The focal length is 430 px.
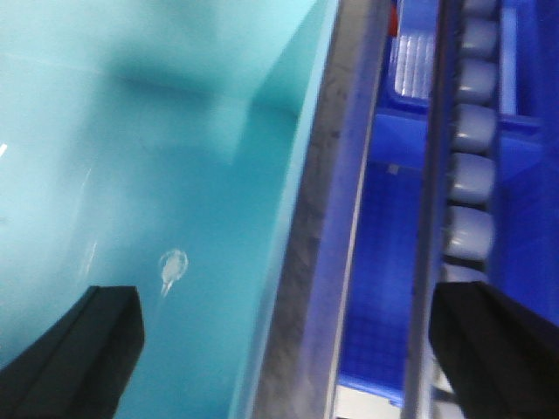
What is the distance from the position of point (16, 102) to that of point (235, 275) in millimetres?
165

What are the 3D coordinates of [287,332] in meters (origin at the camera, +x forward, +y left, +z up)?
(0.229, -0.004, -0.073)

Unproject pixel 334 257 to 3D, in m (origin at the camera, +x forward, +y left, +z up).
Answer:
(0.237, -0.030, -0.034)

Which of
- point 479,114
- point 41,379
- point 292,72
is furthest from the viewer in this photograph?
point 479,114

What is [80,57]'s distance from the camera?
0.25 metres

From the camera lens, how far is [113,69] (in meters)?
0.26

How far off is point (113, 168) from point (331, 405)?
17.3 cm

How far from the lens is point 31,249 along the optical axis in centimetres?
23.2

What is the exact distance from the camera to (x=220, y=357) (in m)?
0.23

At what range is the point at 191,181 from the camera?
9.64 inches

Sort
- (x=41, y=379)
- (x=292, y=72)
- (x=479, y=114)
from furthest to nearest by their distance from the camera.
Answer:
(x=479, y=114) > (x=292, y=72) > (x=41, y=379)

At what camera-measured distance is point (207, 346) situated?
0.743 ft

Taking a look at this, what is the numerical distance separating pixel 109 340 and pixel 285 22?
155mm

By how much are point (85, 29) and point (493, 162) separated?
0.25 metres

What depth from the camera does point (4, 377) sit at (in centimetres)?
7.6

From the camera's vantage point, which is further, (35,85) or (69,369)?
(35,85)

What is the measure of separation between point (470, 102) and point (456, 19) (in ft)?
0.25

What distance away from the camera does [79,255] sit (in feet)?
0.76

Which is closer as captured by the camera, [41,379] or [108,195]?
[41,379]

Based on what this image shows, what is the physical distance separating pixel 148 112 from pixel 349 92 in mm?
121

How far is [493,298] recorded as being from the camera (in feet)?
0.33

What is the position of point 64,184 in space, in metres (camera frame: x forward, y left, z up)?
(0.242, 0.120, 0.006)

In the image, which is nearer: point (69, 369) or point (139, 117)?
point (69, 369)
